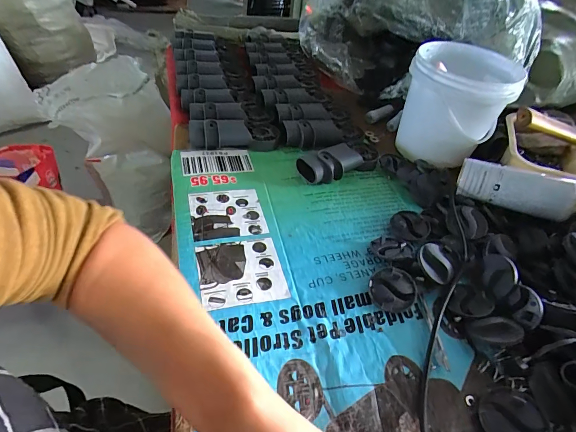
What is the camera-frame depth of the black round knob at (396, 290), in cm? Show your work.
Edges: (368, 290), (417, 290)
Physical size parallel to the image plane ~ 6.1 cm
Size in pixels = 417 - 368 = 49 px
Focal length ~ 350 px
Distance = focal length * physical size / size in pixels = 350 * 6.1 / 49 = 43.6 cm
